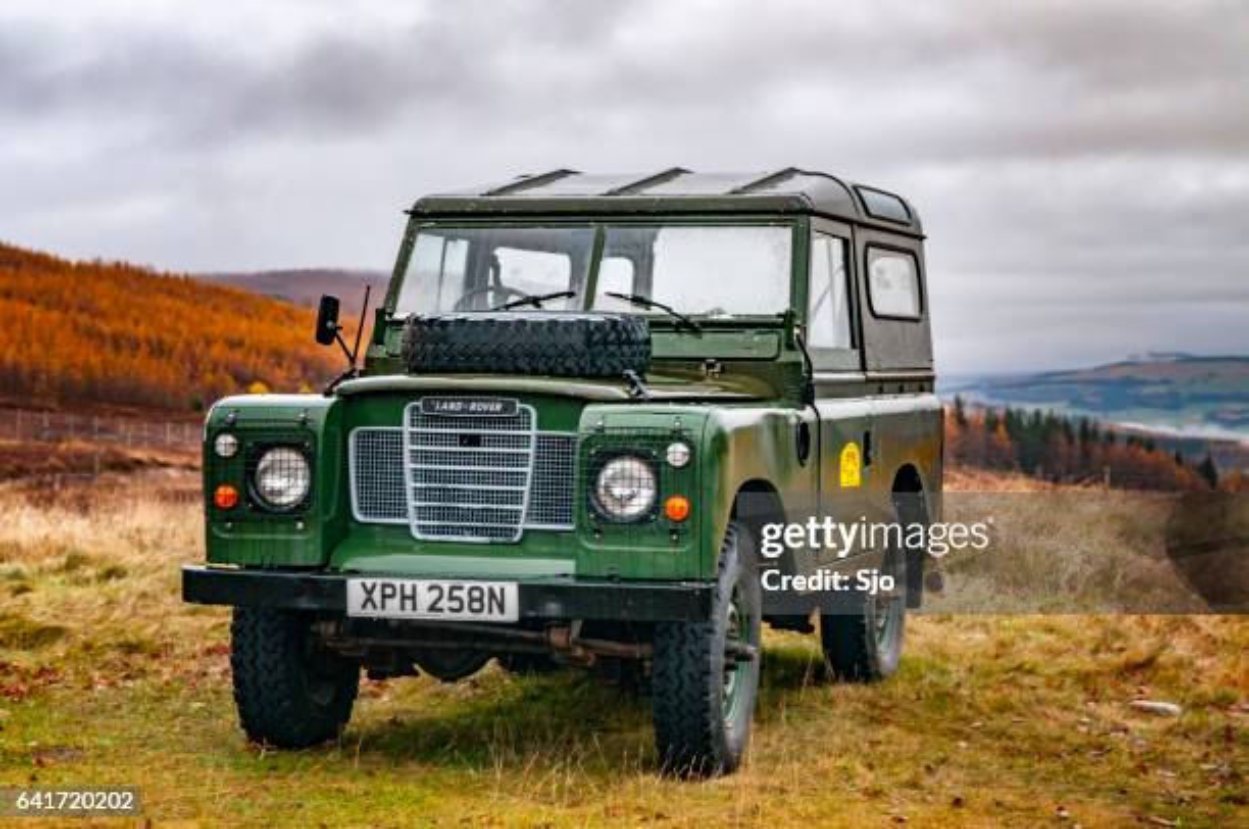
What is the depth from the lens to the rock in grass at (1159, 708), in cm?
957.0
